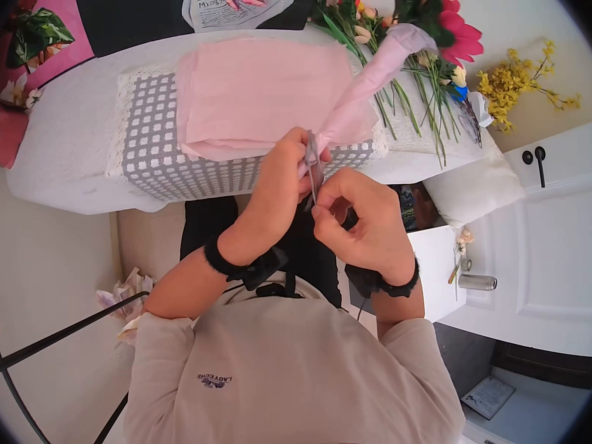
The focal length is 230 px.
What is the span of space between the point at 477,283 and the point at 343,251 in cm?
94.1

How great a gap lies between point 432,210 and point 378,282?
0.93m

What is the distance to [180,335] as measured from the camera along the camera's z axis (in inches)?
10.09

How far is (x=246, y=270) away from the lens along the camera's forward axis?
0.26m

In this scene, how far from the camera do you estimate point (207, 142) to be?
0.27m

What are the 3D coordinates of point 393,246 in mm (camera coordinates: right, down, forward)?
(99, 25, 214)

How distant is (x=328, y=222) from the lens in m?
0.21

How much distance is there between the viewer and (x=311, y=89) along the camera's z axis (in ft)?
1.04

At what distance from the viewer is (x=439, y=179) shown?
30.97 inches

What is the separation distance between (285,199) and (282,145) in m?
0.05

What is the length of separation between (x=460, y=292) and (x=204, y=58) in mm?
1267

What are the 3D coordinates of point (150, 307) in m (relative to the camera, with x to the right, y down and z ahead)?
(-0.210, 0.125, 0.263)

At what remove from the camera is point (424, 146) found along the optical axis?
1.307 feet

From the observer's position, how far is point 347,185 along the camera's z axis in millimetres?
201

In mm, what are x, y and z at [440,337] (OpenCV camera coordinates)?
(1474, 1166, 1739)

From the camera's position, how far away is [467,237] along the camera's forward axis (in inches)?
33.44
